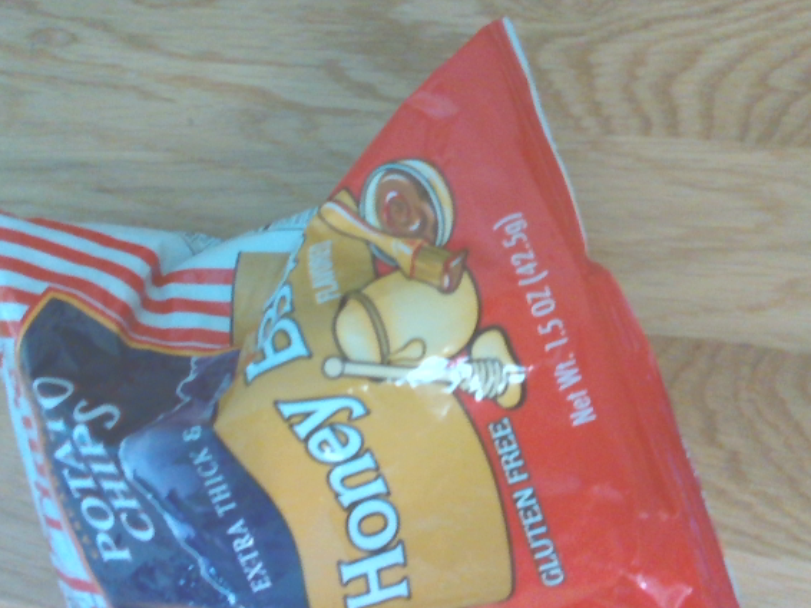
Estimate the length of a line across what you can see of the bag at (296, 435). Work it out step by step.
Real span ≈ 14.0 cm
Endpoints: (42, 524), (633, 318)
Apparent span = √((633 − 42)² + (524 − 318)²) = 626 px
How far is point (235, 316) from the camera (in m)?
0.21
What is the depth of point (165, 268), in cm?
22.6
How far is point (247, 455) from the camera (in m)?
0.18
